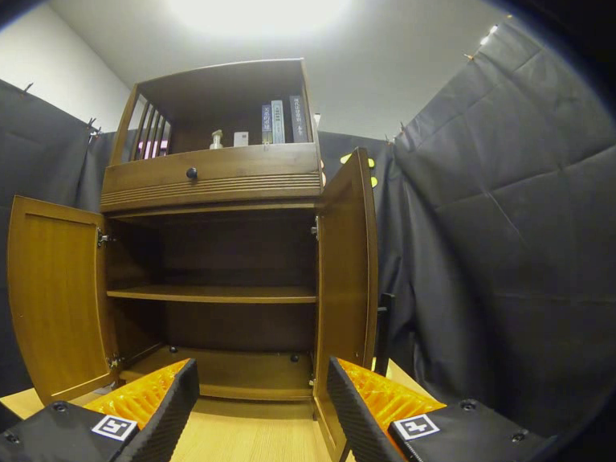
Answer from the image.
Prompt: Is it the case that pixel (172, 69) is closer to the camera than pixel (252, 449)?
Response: no

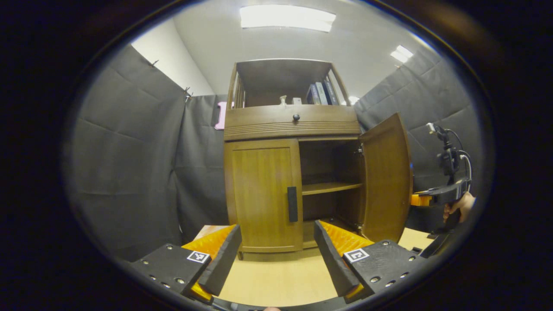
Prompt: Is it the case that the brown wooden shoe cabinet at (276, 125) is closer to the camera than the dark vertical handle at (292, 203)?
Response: no

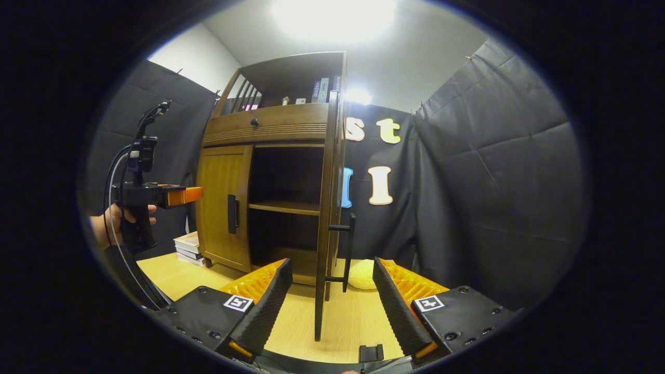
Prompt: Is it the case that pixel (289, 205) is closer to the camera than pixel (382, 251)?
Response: yes

